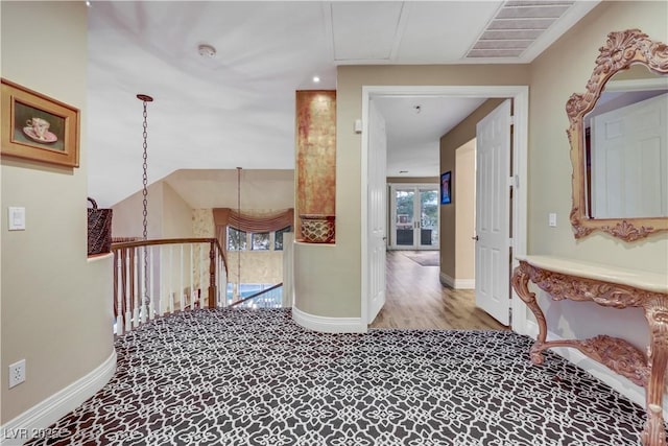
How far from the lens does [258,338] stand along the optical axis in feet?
8.83

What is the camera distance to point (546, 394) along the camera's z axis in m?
1.86

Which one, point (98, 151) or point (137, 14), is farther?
point (98, 151)

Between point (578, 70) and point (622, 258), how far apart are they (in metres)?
1.41

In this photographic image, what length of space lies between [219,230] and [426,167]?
622 cm

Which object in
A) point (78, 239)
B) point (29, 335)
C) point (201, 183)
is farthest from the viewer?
point (201, 183)

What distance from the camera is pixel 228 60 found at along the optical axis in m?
2.71

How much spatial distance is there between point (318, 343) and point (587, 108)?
109 inches

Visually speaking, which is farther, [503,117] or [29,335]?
[503,117]

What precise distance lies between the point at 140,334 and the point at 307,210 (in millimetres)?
1986

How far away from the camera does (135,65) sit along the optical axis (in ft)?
9.22

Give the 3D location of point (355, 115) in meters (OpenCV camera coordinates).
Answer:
(0.21, -1.04, 2.86)

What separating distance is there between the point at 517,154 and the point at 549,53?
2.79 ft

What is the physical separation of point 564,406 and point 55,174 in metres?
3.26

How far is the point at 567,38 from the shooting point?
2322 millimetres

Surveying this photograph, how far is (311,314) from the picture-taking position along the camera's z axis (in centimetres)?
296

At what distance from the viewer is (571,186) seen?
2.27 meters

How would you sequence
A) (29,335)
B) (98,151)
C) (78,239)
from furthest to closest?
(98,151) → (78,239) → (29,335)

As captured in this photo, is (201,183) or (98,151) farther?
(201,183)

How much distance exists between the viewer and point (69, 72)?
177 centimetres

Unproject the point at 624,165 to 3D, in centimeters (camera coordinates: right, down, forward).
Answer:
(184, -36, 187)

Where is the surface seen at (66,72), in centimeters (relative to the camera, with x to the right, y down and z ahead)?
(-159, -89, 175)

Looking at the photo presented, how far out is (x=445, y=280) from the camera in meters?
5.19
